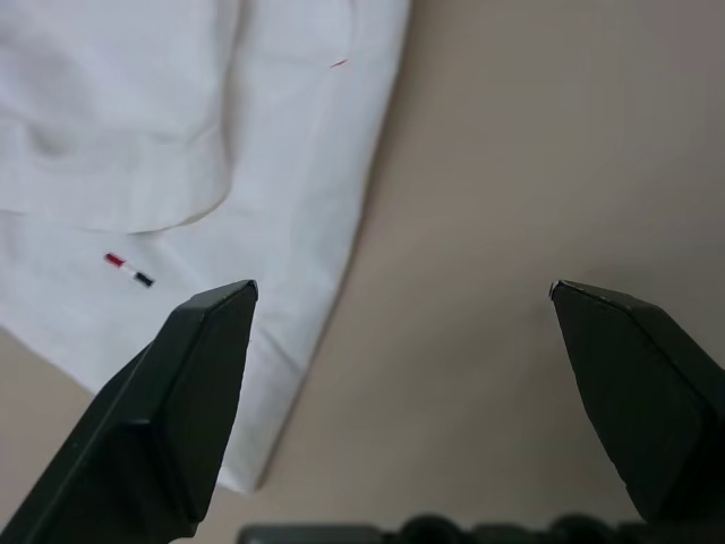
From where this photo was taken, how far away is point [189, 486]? ~66 millimetres
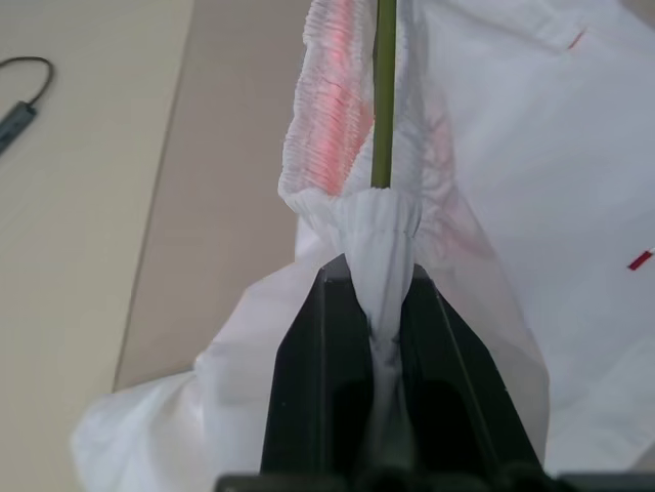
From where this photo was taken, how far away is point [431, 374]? ~60 millimetres
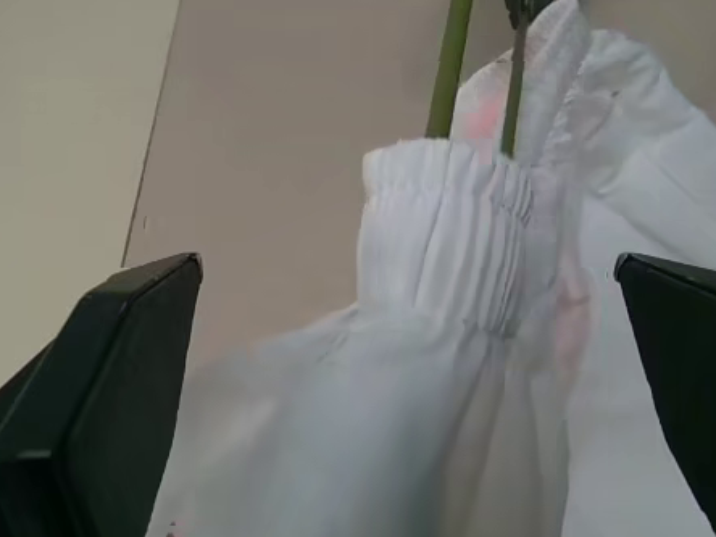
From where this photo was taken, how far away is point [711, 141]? ~280 millimetres
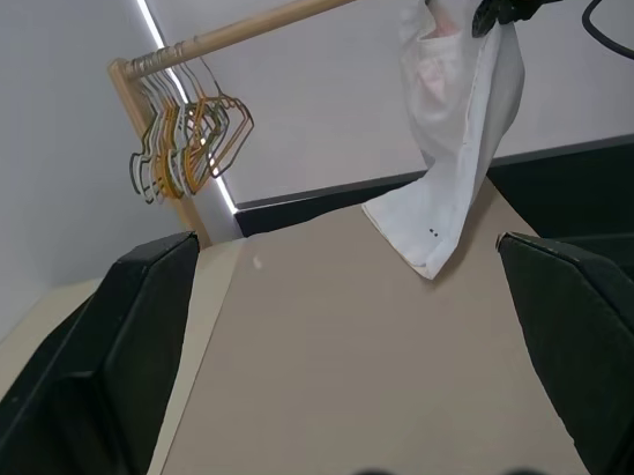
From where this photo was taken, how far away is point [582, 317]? ~76 millimetres
